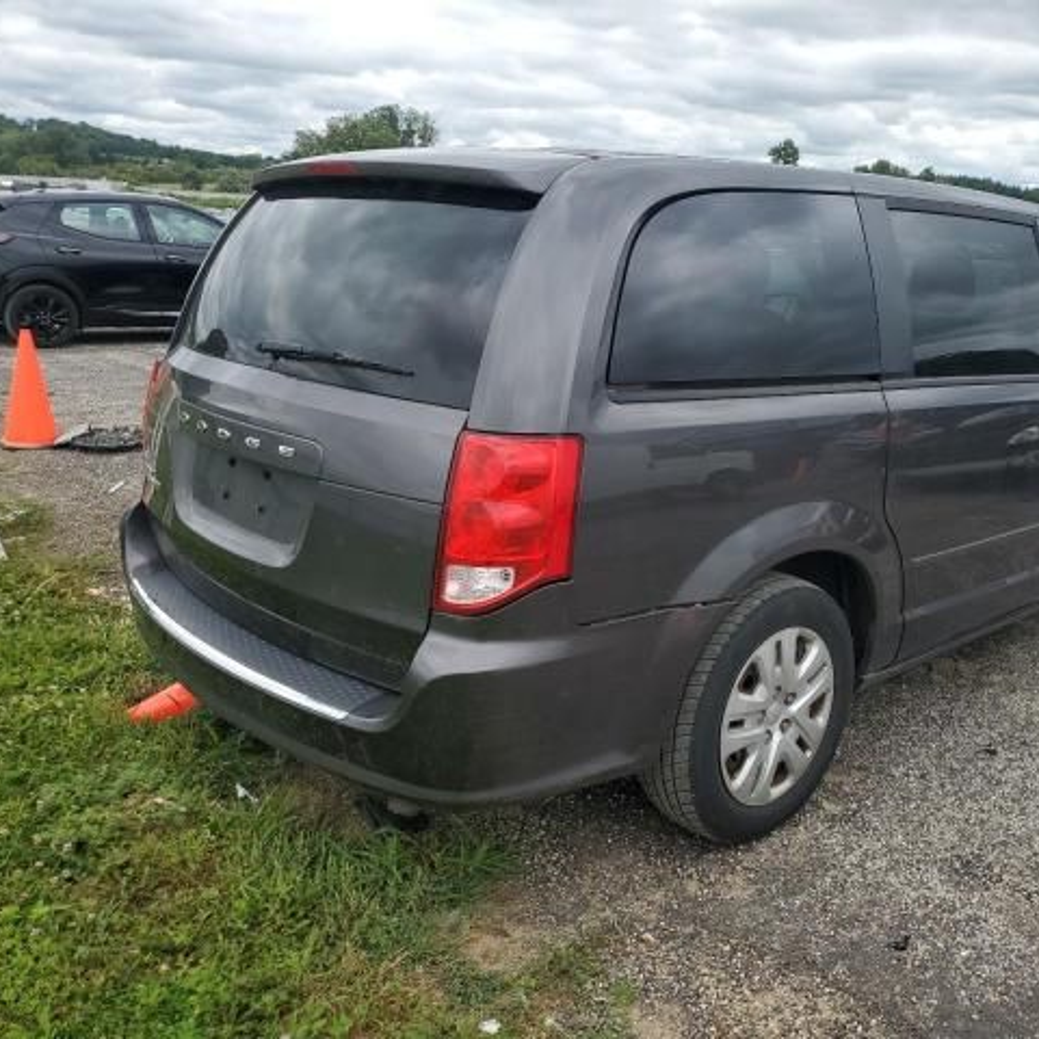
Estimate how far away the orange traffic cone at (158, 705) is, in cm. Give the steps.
Edge pixels: (133, 722), (191, 692)
Actual size: about 20.3 cm
Apparent size = sqrt((191 - 133)^2 + (722 - 692)^2) = 65 px
Focal length: about 1130 px
Distance = focal length * actual size / apparent size = 1130 * 20.3 / 65 = 352.9 cm
